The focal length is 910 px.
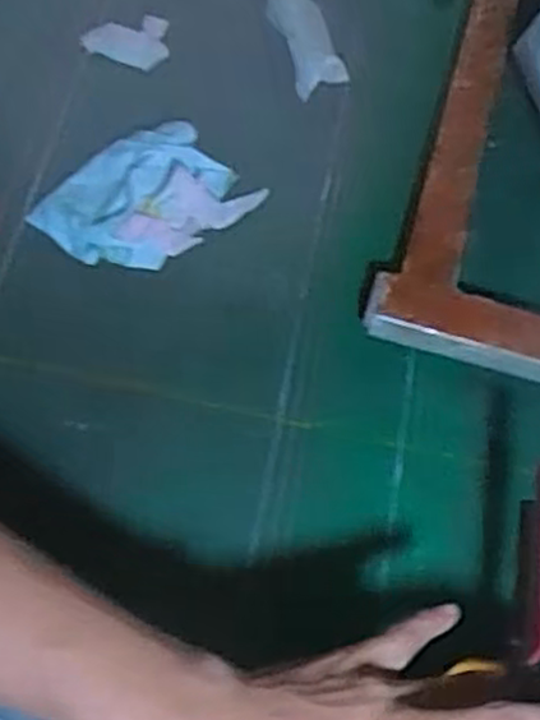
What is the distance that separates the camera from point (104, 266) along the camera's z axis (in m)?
0.671

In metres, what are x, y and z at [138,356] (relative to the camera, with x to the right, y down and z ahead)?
(-0.093, -0.002, 0.652)

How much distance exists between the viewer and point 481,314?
63.3 centimetres

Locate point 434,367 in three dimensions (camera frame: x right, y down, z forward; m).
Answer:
(0.116, 0.005, 0.639)

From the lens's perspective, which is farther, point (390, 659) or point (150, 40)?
point (150, 40)

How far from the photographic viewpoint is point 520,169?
746 millimetres

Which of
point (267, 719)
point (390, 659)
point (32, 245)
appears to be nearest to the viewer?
point (267, 719)

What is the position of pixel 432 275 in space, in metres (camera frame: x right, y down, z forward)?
(0.115, -0.060, 0.643)

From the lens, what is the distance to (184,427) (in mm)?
628

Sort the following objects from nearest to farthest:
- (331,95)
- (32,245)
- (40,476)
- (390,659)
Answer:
(390,659)
(40,476)
(32,245)
(331,95)

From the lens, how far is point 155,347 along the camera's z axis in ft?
2.153

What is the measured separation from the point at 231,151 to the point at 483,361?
0.983 ft

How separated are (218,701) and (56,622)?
7.6 centimetres

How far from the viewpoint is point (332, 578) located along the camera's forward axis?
584mm

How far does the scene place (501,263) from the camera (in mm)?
741

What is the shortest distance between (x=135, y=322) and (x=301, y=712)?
35.6 centimetres

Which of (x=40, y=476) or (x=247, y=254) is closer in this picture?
(x=40, y=476)

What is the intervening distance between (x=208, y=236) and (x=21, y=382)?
177 millimetres

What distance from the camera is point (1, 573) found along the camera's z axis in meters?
0.391

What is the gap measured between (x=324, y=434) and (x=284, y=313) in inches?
3.97

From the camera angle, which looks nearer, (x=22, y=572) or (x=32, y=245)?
(x=22, y=572)

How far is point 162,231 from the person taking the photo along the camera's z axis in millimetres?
671

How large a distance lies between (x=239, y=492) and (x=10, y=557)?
229 mm
